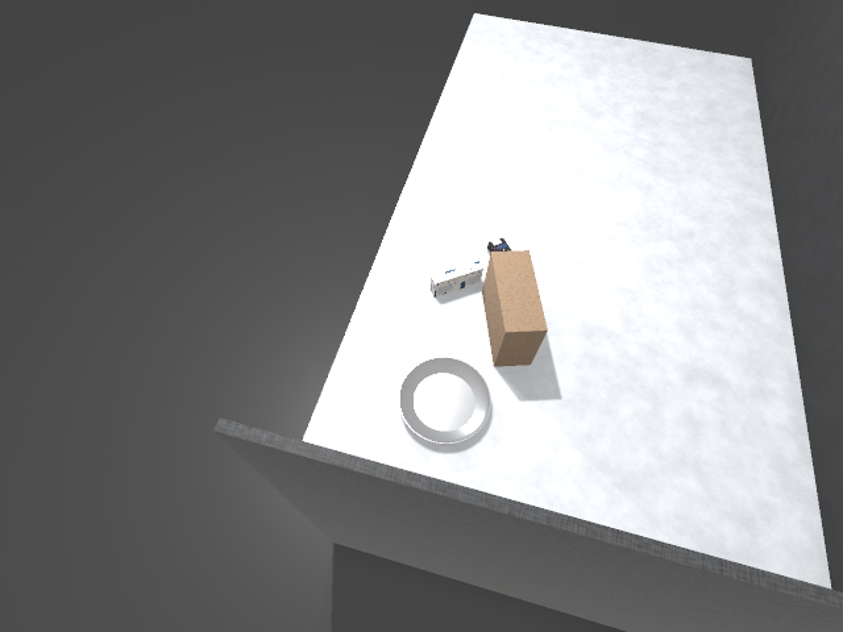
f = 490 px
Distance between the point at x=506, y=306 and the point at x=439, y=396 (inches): 10.5 inches
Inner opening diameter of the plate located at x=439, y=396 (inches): 8.2 inches
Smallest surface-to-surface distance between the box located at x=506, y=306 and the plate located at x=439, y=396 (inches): 1.9 inches
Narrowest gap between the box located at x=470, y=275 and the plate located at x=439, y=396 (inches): 7.4 inches
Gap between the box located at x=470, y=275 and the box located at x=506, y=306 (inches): 1.2 inches
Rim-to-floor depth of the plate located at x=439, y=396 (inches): 0.8 inches
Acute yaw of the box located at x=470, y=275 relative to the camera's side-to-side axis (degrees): 22 deg
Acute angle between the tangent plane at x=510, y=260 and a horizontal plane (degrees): 0 deg
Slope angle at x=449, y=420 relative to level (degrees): 0 deg
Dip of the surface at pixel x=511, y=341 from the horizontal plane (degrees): 90 deg
